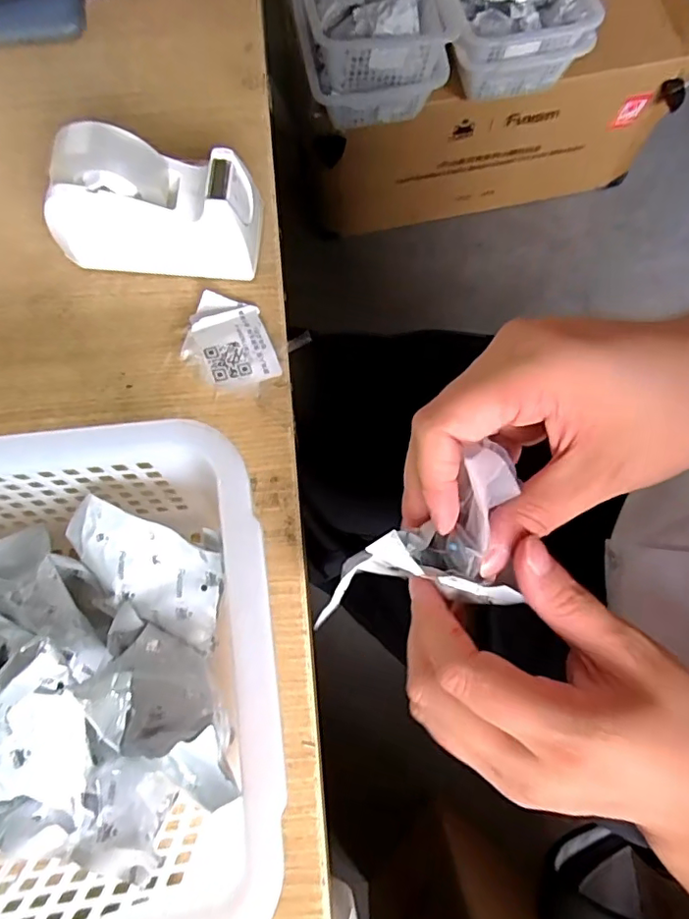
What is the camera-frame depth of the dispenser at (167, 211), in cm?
30.7
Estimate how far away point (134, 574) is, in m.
0.245
